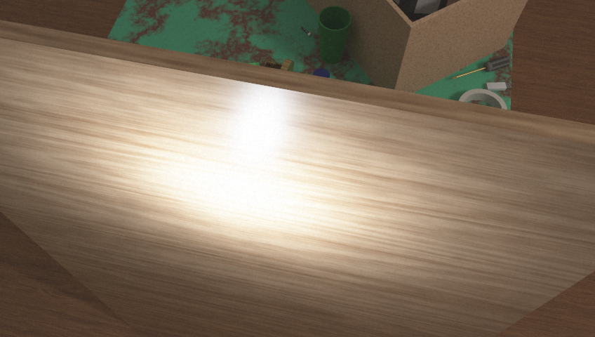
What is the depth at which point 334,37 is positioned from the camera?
107.4 centimetres

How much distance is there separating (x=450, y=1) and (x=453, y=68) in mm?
209

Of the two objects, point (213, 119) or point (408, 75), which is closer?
point (213, 119)

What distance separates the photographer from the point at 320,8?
1199mm

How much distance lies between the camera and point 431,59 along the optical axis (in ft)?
3.435

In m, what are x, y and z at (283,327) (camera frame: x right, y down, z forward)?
(-0.032, 0.368, 1.265)

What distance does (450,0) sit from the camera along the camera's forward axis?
1.245 metres

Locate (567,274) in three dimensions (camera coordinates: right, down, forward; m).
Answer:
(0.332, 0.131, 0.671)

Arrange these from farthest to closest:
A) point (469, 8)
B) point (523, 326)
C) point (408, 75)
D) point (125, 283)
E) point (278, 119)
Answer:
point (523, 326)
point (125, 283)
point (408, 75)
point (469, 8)
point (278, 119)

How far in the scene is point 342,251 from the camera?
30.17 inches

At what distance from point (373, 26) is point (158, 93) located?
0.613 m

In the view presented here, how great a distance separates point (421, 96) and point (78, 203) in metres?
0.579

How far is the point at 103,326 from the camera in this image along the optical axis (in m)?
1.709

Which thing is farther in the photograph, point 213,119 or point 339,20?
point 339,20

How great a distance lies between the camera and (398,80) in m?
1.042

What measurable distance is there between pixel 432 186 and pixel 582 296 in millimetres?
1500

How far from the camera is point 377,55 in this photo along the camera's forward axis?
3.484 feet

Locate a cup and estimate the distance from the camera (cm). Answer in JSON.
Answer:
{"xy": [333, 37], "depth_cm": 107.4}
